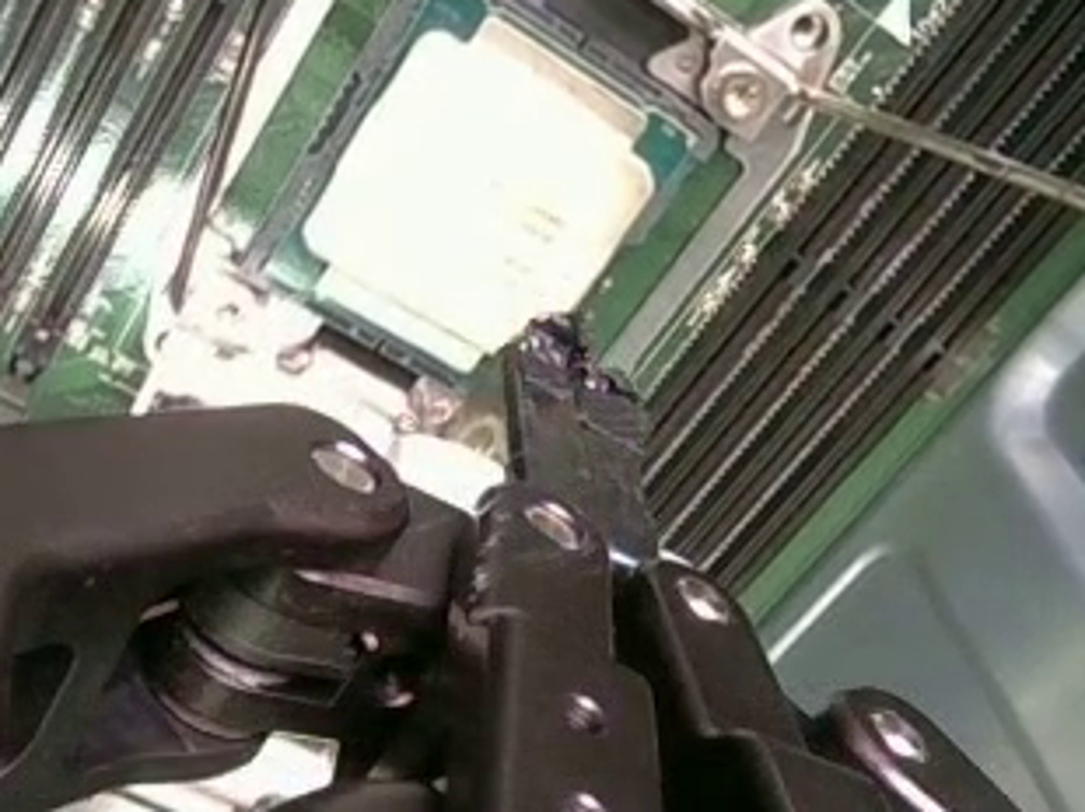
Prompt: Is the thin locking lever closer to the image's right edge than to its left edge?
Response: Yes

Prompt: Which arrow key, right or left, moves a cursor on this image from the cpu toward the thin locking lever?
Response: Right

